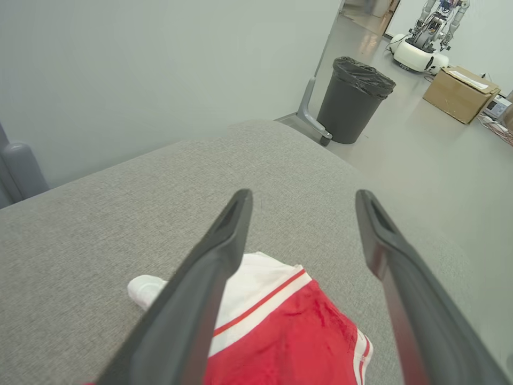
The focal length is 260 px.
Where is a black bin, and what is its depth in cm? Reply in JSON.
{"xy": [360, 87], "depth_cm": 108.0}
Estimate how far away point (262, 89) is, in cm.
91.7
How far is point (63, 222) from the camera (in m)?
0.252
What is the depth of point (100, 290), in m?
0.213
